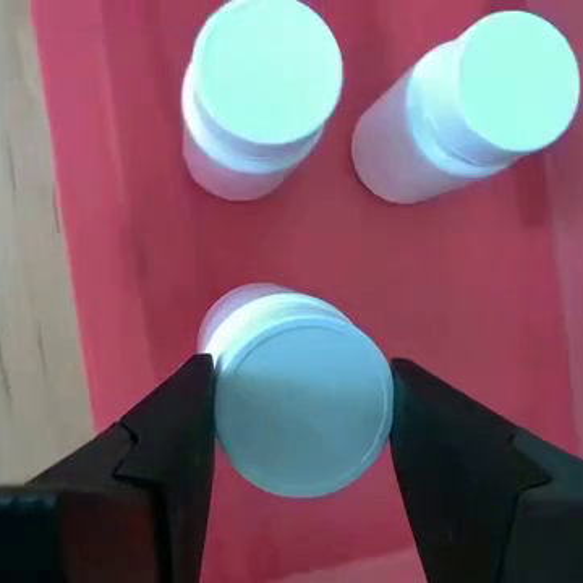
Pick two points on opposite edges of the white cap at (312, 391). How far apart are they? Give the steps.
Real size ≈ 3.3 cm
Endpoints: (216, 407), (390, 379)
Apparent size = √((390 − 216)² + (407 − 379)²) = 176 px
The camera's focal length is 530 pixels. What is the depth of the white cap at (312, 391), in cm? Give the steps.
Distance from the camera = focal length × real size ÷ apparent size = 530 × 3.3 ÷ 176 = 9.9 cm
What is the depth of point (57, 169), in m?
0.183
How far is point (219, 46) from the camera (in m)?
0.120
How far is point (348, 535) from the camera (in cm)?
20.0
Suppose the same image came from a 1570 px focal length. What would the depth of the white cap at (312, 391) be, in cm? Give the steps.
Distance from the camera = focal length × real size ÷ apparent size = 1570 × 3.3 ÷ 176 = 29.4 cm
